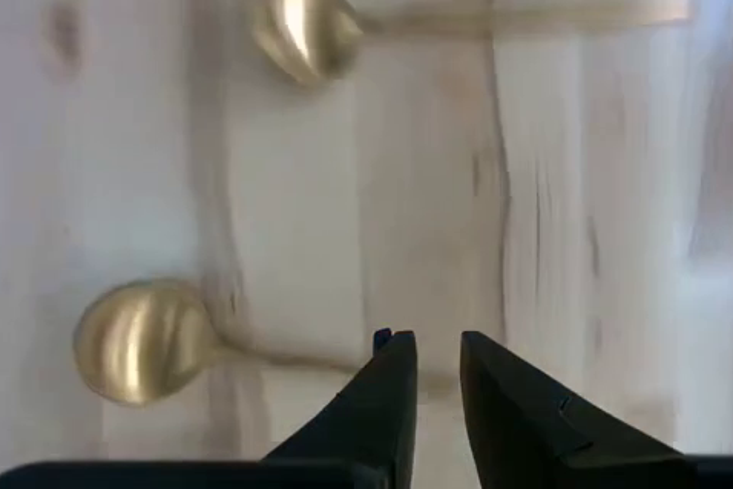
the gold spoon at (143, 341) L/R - Left
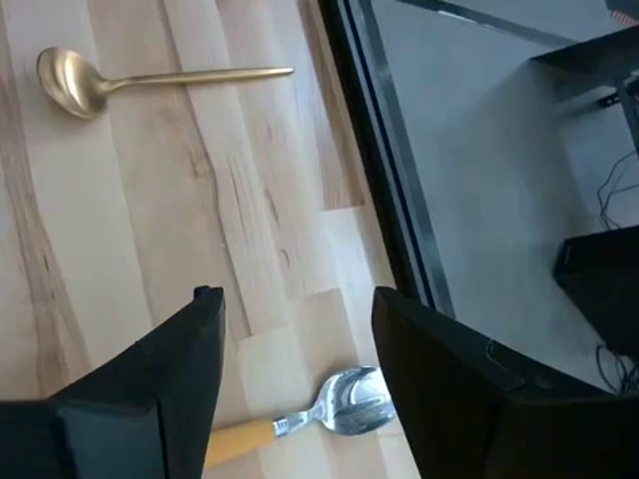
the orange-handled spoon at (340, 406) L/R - Right
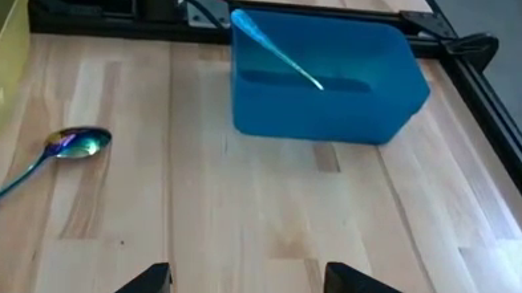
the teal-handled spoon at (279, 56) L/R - Right
